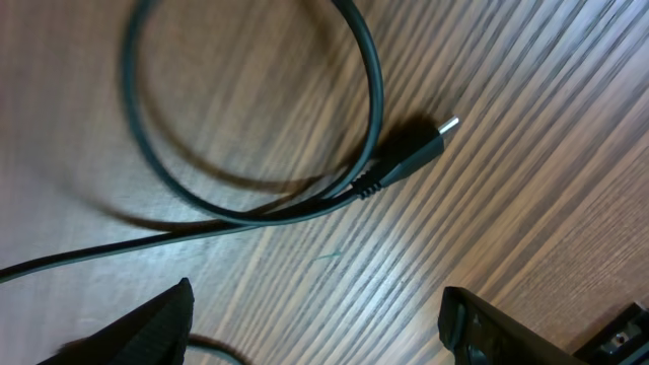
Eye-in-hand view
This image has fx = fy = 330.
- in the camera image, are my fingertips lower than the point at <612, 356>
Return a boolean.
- False
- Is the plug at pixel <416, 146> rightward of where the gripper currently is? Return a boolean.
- True
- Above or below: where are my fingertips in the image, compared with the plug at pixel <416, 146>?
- Below
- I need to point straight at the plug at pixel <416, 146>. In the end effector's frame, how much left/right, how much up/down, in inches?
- Right 1.6in, up 1.0in
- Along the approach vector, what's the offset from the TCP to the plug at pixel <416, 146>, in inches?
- 2.6in
